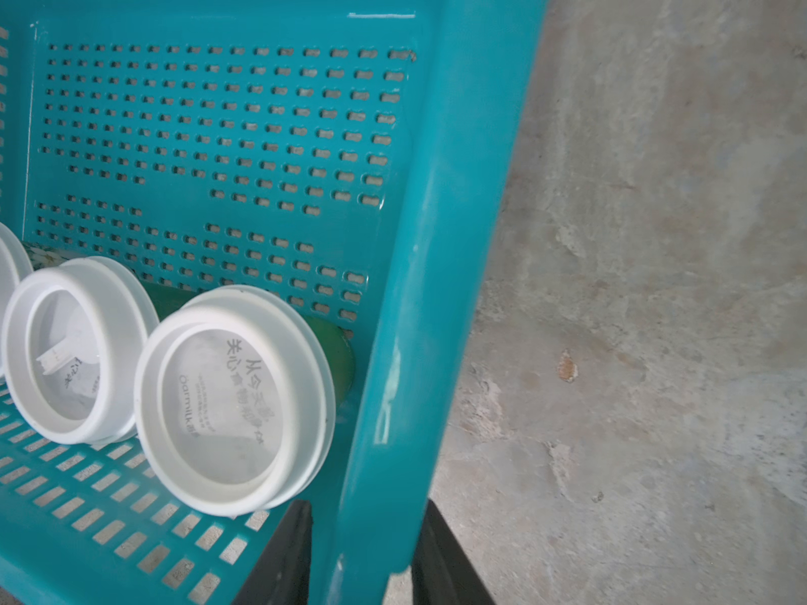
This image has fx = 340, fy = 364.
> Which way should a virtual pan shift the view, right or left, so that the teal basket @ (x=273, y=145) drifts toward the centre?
left
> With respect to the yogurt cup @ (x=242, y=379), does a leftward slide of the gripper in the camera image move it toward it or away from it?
toward it
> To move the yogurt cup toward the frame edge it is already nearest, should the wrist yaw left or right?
right
